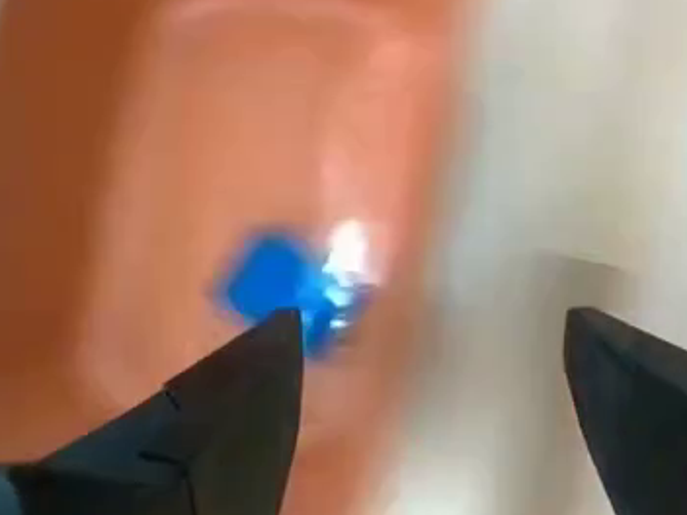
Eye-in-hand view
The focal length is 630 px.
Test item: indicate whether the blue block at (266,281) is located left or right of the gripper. Left
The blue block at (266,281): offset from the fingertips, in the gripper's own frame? 0.051 m to the left, 0.042 m down, 0.116 m forward
